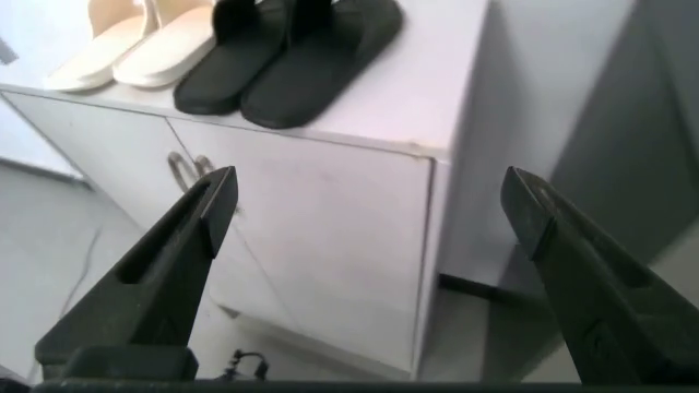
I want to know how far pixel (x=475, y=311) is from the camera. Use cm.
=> Approx. 94.9 centimetres
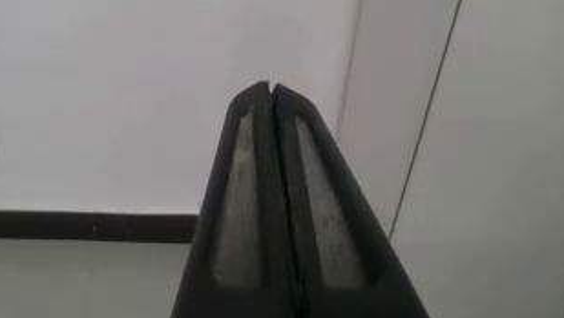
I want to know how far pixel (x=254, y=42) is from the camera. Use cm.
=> Approx. 77.4 centimetres
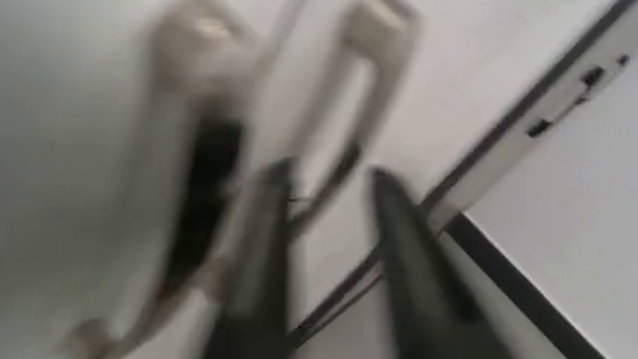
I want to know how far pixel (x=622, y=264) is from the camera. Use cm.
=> Approx. 95.5 centimetres
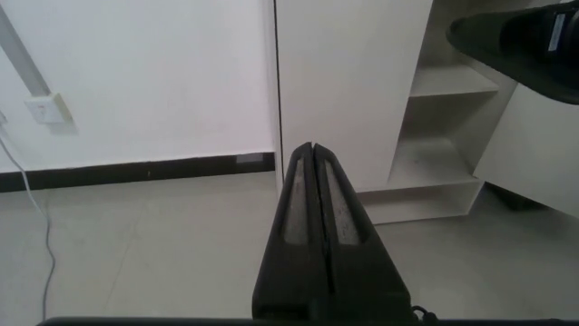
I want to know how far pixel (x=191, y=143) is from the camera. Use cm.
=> Approx. 83.4 centimetres
